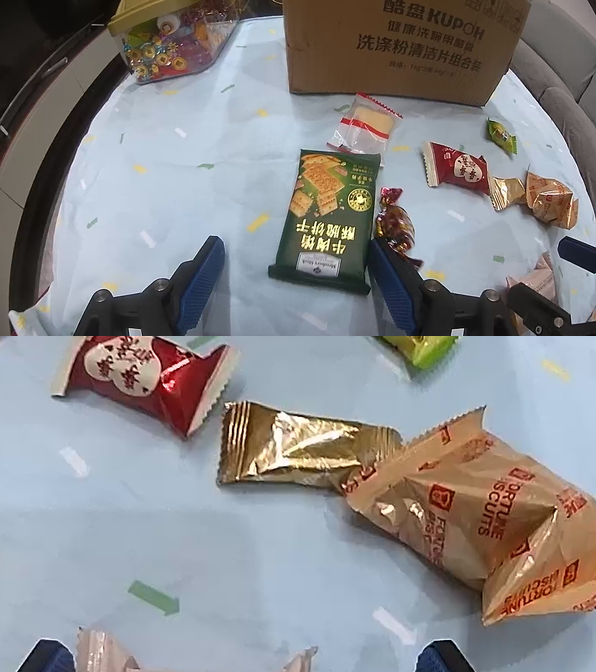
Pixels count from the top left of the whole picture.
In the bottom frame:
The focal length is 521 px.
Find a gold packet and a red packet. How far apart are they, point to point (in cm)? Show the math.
Gold packet: pixel (298, 444), depth ≈ 15.9 cm
Red packet: pixel (146, 368), depth ≈ 15.5 cm
Gap across the image ≈ 5.2 cm
Depth gap = 15.9 − 15.5 = 0.4 cm
Straight-line distance = √(gap across the image² + depth gap²) = √(5.2² + 0.4²) = 5.2 cm
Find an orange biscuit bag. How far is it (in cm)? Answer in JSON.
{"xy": [491, 520], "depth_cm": 12.2}
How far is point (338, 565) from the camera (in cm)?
14.9
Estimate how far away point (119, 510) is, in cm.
15.4
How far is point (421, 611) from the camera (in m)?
0.143
